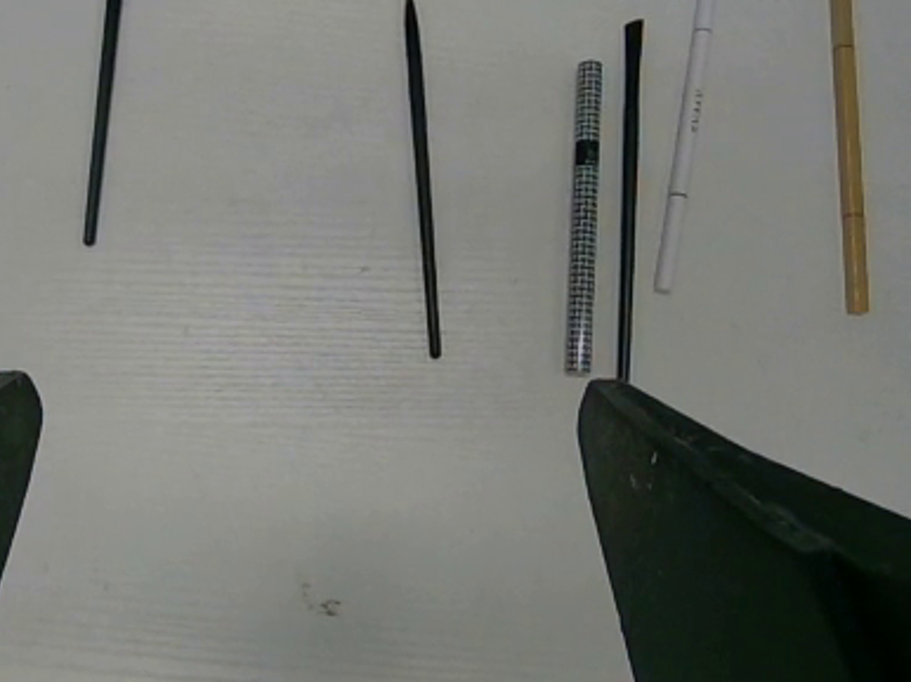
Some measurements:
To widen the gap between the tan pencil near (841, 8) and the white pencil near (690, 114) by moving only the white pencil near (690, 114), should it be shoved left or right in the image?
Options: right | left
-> left
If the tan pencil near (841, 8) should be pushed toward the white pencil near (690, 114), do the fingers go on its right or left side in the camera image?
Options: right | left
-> right
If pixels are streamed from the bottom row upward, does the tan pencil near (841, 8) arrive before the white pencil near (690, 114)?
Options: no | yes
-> no
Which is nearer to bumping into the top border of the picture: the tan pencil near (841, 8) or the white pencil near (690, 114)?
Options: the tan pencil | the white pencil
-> the tan pencil
